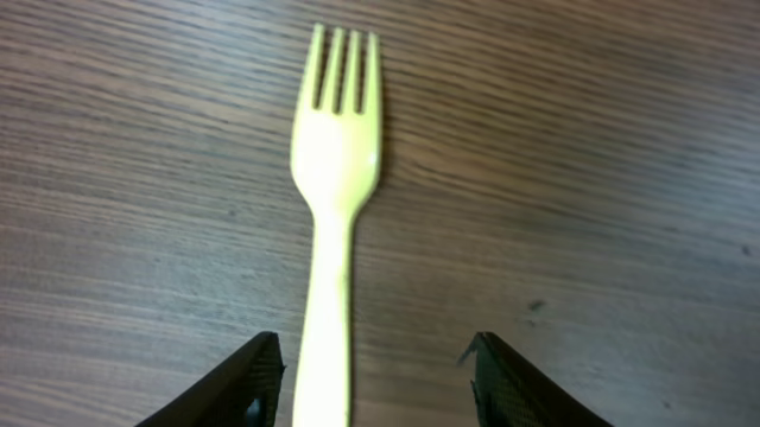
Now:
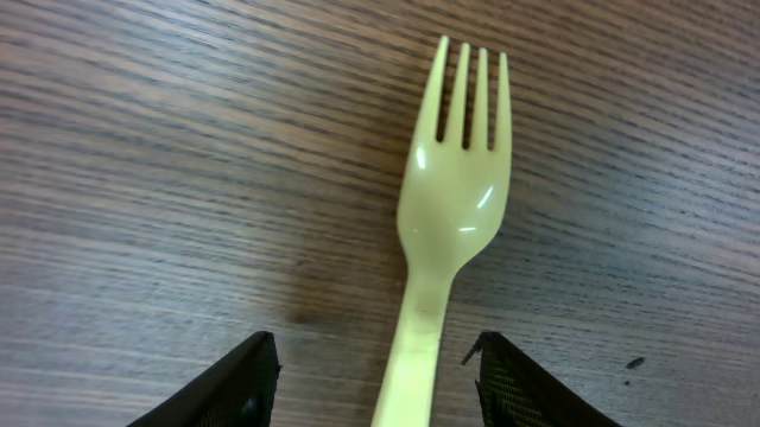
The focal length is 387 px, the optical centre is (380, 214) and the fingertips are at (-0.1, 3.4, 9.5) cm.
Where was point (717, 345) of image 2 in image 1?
[615, 290]
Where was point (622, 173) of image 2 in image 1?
[498, 132]
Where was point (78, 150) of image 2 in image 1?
[68, 128]
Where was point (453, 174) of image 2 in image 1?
[331, 136]
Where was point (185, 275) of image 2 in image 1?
[151, 223]
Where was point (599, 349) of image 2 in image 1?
[499, 291]
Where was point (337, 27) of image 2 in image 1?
[240, 23]
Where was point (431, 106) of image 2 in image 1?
[310, 80]
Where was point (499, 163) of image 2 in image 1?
[367, 124]
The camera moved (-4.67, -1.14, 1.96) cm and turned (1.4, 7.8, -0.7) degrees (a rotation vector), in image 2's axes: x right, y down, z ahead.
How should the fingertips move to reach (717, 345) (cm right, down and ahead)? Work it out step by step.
Same point in image 1: (615, 290)
Lens distortion: small
Corrected for the turn = (615, 290) rotated by (-1.4, -7.8, 0.7) degrees = (548, 297)
Disparity in x = 548 - 717 = -169 px
Pixels from centre = 548 - 380 = 168 px
Depth = (focal length * move right - pixels from centre * move ahead) / disparity = (387 * (-4.67) - 168 * 1.96) / (-169) = (-1807.29 - 329.28) / (-169) = -2136.57 / (-169) = 12.6 cm
Right of the camera: about 11.1 cm
Down from the camera: about 4.4 cm
From the fingertips = (right, down, depth) - fingertips = (11.1, 4.4, 12.6) - (-0.1, 3.4, 9.5) = (11.2, 1.0, 3.1) cm
Would closing now pinch that exact spot? no
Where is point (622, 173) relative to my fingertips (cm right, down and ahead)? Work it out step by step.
Same point in image 1: (498, 132)
Lens distortion: small
Corrected for the turn = (498, 132) rotated by (-1.4, -7.8, 0.7) degrees = (443, 145)
Disparity in x = 443 - 622 = -179 px
Pixels from centre = 443 - 380 = 63 px
Depth = (focal length * move right - pixels from centre * move ahead) / disparity = (387 * (-4.67) - 63 * 1.96) / (-179) = (-1807.29 - 123.48) / (-179) = -1930.77 / (-179) = 10.8 cm
Right of the camera = (x - centre x) * depth / focal length = (622 - 380) * 10.8 / 387 = 6.8 cm
Down from the camera = (y - centre y) * depth / focal length = (173 - 214) * 10.8 / 387 = -1.1 cm
From the fingertips = (right, down, depth) - fingertips = (6.8, -1.1, 10.8) - (-0.1, 3.4, 9.5) = (6.9, -4.5, 1.3) cm
Would closing now pinch that exact spot? no
